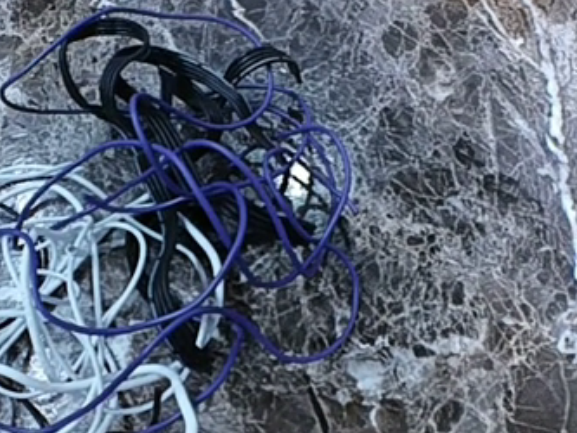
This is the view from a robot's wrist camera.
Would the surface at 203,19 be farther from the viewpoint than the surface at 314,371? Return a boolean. true
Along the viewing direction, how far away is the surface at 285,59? 0.198 m
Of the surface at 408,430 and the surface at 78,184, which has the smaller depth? the surface at 408,430
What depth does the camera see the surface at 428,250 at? 0.194 m
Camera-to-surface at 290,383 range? 0.178 m
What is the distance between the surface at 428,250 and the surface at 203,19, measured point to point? 0.133 m
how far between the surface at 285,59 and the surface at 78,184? 0.087 m
